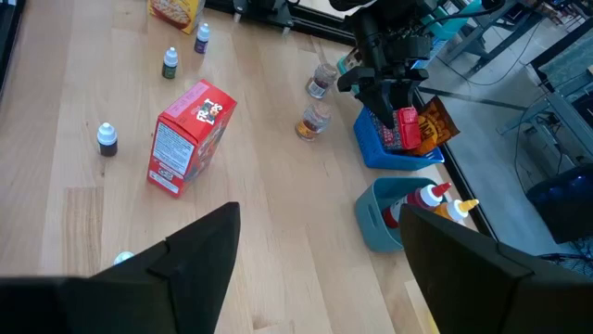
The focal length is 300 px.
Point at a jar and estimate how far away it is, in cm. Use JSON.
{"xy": [324, 77], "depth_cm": 53.6}
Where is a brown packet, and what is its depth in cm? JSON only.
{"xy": [439, 130], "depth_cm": 50.8}
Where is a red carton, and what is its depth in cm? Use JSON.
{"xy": [192, 122], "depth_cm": 26.9}
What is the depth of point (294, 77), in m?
0.57
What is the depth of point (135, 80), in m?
0.41
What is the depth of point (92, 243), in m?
0.29
